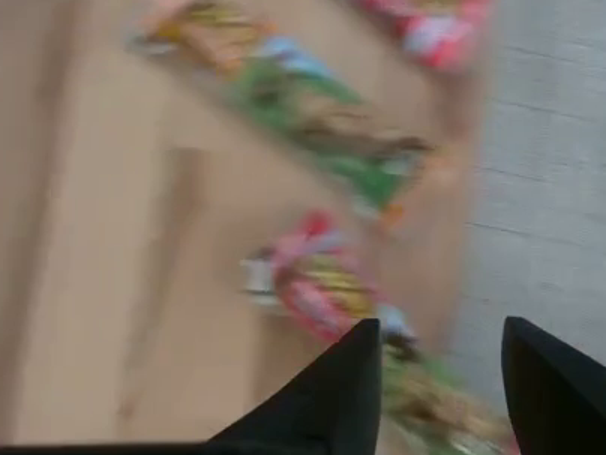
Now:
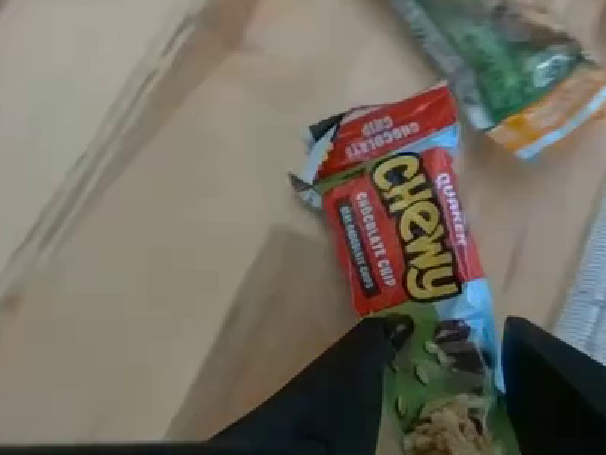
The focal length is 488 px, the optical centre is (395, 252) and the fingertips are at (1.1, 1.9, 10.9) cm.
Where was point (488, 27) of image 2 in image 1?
[354, 153]
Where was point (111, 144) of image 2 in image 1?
[144, 301]
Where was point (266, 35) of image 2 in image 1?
[212, 191]
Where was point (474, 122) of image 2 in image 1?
[364, 213]
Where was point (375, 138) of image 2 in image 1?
[298, 250]
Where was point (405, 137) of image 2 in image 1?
[315, 243]
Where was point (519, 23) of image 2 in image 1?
[374, 143]
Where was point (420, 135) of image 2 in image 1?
[324, 240]
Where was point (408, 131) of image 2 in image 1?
[316, 240]
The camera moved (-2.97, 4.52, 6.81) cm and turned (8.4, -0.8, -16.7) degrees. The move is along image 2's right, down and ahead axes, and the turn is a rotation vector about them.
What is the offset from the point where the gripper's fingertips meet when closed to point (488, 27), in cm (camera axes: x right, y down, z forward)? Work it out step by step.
Same point in image 1: (354, 153)
Lens distortion: small
Corrected for the turn = (354, 153) rotated by (-8.4, 0.8, 16.7) degrees = (381, 218)
Parallax in y = 218 - 27 = 191 px
Pixels from centre = 218 - 252 = -34 px
Depth = (focal length * move down - pixels from centre * move ahead) / parallax = (488 * 4.52 - (-34) * 6.81) / 191 = (2205.76 - (-231.54)) / 191 = 2437.3 / 191 = 12.8 cm
Right of the camera = (x - centre x) * depth / focal length = (488 - 395) * 12.8 / 488 = 2.4 cm
Down from the camera = (y - centre y) * depth / focal length = (27 - 252) * 12.8 / 488 = -5.9 cm
Offset = (right, down, depth) - fingertips = (2.4, -5.9, 12.8) - (1.1, 1.9, 10.9) = (1.3, -7.8, 1.9) cm
Would the fingertips close on that exact spot? no
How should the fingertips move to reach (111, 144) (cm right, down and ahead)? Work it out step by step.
Same point in image 1: (144, 301)
Lens distortion: small
Corrected for the turn = (144, 301) rotated by (-8.4, 0.8, 16.7) degrees = (135, 298)
Parallax in y = 298 - 144 = 154 px
Pixels from centre = 298 - 252 = 46 px
Depth = (focal length * move down - pixels from centre * move ahead) / parallax = (488 * 4.52 - 46 * 6.81) / 154 = (2205.76 - 313.26) / 154 = 1892.5 / 154 = 12.3 cm
Right of the camera = (x - centre x) * depth / focal length = (111 - 395) * 12.3 / 488 = -7.2 cm
Down from the camera = (y - centre y) * depth / focal length = (144 - 252) * 12.3 / 488 = -2.7 cm
Offset = (right, down, depth) - fingertips = (-7.2, -2.7, 12.3) - (1.1, 1.9, 10.9) = (-8.3, -4.6, 1.4) cm
Would the fingertips close on that exact spot? no
